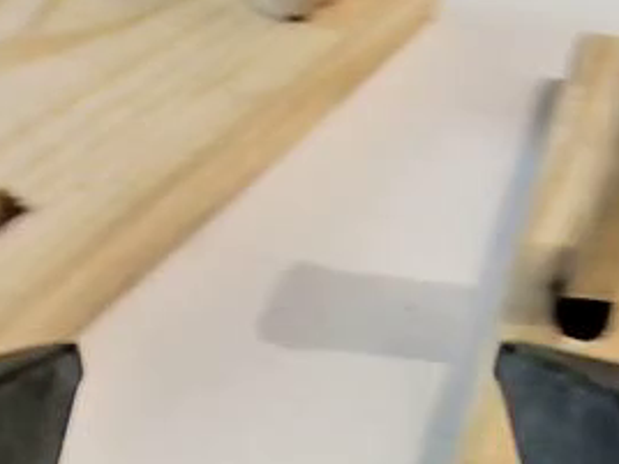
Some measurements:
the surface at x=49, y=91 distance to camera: 20.5 cm
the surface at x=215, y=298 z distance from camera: 18.6 cm
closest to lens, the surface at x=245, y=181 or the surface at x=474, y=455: the surface at x=474, y=455
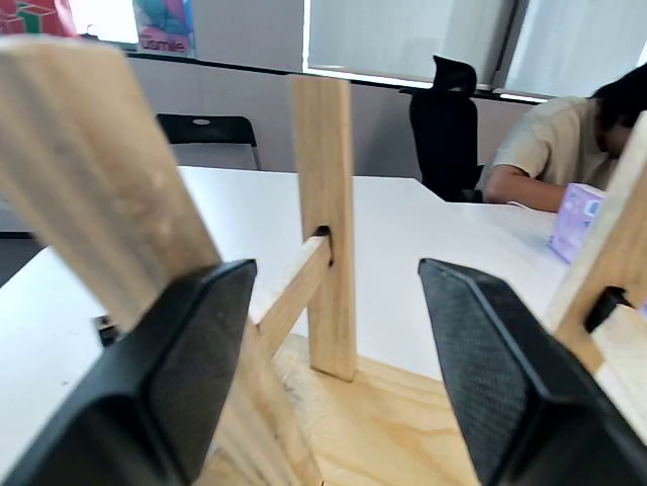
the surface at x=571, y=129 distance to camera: 79.5 cm
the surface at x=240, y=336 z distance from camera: 8.3 cm
